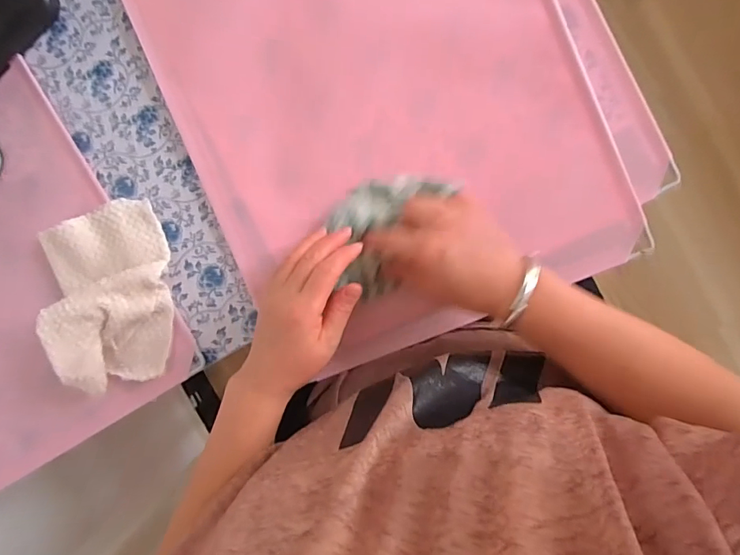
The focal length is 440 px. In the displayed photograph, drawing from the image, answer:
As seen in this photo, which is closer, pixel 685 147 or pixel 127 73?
pixel 127 73

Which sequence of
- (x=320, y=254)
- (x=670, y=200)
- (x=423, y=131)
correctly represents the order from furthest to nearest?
(x=670, y=200), (x=423, y=131), (x=320, y=254)

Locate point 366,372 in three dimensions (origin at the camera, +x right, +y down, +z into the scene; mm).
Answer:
(-3, 86, 409)

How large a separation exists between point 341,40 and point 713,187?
3.190 feet

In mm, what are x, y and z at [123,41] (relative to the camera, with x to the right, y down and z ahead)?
(-234, -223, 402)

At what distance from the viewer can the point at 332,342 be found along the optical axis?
35.0 centimetres

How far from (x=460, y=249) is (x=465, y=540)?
188mm

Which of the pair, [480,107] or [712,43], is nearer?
[480,107]

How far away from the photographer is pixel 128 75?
1.328 feet

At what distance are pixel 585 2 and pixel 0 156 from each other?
55.6 cm

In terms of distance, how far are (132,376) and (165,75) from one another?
0.286 metres

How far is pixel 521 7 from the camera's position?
0.368 m

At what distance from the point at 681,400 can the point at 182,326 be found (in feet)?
1.325

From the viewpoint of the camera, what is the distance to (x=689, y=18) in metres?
0.933

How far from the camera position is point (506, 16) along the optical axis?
1.218 feet

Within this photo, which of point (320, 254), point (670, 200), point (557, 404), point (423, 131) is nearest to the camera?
point (557, 404)

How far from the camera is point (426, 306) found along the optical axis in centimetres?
40.8

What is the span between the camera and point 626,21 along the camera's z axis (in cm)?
89.3

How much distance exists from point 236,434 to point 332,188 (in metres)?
0.222

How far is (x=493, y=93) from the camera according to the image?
38.2cm

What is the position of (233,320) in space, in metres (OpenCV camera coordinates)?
(-0.133, 0.041, 0.424)

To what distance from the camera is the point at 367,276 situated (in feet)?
1.248

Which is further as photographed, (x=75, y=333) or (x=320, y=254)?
(x=75, y=333)
